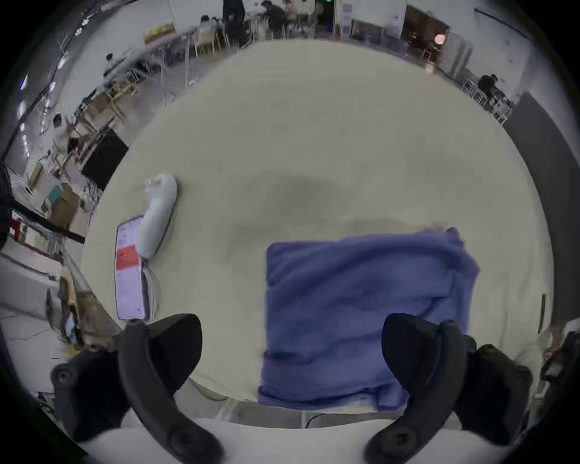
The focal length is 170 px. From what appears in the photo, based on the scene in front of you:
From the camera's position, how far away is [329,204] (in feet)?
0.673

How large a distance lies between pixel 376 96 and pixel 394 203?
32.6 cm

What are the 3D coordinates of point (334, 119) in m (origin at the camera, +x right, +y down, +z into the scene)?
(0.081, -0.208, 0.268)

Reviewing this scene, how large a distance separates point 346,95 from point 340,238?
346 millimetres

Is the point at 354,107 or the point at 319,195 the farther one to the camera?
the point at 354,107

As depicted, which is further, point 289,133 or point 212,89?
point 212,89

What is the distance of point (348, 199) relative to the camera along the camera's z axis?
0.206 metres

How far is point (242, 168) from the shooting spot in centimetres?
23.9

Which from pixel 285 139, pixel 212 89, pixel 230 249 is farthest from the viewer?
pixel 212 89

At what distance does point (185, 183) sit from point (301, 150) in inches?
7.59

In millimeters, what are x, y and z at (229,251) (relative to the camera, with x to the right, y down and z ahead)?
(-76, 24, 207)

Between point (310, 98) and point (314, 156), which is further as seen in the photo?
point (310, 98)

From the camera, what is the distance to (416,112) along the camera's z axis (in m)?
0.287

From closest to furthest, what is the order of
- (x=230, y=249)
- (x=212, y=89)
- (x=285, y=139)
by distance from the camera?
(x=230, y=249) < (x=285, y=139) < (x=212, y=89)

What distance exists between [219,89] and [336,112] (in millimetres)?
345

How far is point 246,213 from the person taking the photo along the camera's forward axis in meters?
0.216

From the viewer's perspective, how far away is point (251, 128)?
10.62 inches

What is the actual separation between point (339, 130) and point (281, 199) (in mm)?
170

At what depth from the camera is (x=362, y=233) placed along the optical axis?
0.644 ft

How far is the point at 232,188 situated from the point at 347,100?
31.6 centimetres

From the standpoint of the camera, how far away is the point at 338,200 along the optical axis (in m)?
0.207

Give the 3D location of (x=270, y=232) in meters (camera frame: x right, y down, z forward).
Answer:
(-0.024, -0.001, 0.209)

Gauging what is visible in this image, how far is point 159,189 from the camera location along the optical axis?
23.1cm
